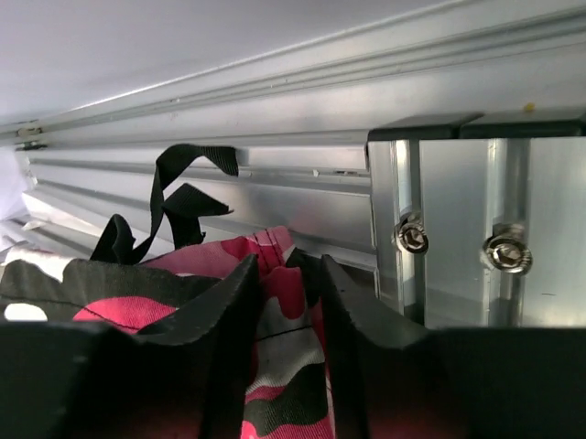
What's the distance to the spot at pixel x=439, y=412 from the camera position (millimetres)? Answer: Roughly 33 millimetres.
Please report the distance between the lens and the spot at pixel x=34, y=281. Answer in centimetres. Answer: Around 15.6 centimetres.
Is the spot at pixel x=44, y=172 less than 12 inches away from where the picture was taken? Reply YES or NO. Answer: NO
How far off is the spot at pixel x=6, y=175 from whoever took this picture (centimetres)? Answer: Around 54.6 centimetres.
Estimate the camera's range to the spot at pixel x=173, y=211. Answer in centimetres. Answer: It's about 17.7 centimetres away.
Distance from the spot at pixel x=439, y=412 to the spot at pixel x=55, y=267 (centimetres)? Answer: Approximately 16.9 centimetres.
